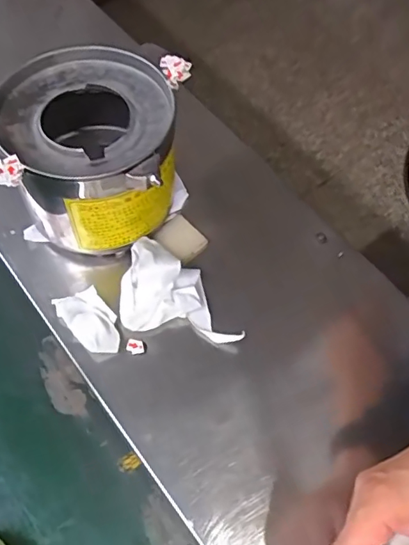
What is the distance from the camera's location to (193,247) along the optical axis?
1.534ft

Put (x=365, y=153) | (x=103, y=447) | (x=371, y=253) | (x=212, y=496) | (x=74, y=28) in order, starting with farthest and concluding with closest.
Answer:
(x=365, y=153) > (x=371, y=253) > (x=74, y=28) > (x=103, y=447) > (x=212, y=496)

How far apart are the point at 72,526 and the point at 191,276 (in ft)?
0.711

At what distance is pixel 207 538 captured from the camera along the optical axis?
0.355m

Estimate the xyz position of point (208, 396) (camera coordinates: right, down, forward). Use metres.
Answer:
(0.003, 0.100, 0.410)

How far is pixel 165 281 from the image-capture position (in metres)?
0.427

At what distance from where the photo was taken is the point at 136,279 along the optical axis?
43.5 cm

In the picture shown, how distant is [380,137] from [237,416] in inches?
51.47

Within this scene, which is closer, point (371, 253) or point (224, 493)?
point (224, 493)

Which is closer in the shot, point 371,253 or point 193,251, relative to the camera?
point 193,251

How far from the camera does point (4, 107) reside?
15.79 inches

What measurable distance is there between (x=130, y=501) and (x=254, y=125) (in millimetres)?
1306

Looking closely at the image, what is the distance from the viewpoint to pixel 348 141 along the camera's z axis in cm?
150.0

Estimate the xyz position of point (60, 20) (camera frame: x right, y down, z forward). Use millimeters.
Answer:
(-183, -319, 641)

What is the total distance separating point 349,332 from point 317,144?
0.968 m

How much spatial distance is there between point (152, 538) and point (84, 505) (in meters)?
0.058

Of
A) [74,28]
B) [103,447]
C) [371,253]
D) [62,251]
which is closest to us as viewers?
[103,447]

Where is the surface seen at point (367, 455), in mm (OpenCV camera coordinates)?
(148, 166, 473)

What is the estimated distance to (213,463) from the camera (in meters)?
0.381

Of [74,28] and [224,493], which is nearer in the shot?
[224,493]

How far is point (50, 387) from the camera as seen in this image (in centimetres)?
42.6

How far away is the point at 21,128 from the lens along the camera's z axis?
40.0cm

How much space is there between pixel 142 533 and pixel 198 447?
76mm
